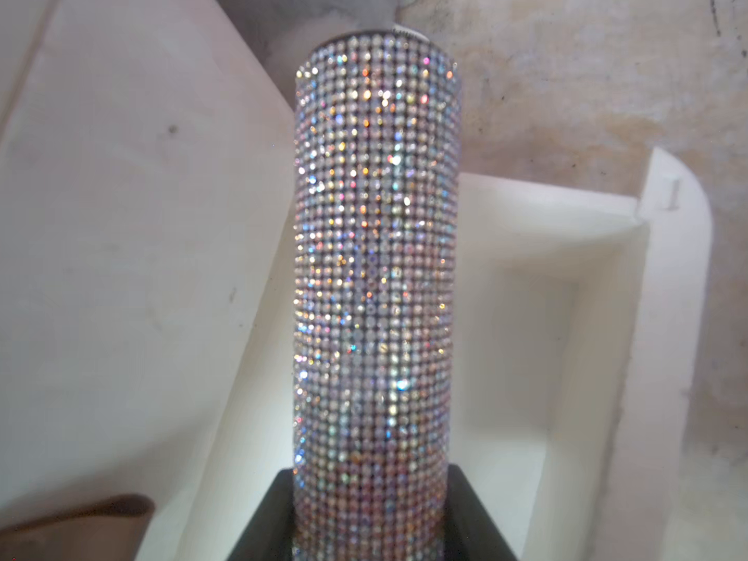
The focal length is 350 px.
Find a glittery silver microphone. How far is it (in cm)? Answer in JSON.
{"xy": [377, 83], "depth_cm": 6.8}
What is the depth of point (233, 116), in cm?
10.8
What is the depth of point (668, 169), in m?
0.096
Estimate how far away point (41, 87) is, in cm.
6.1
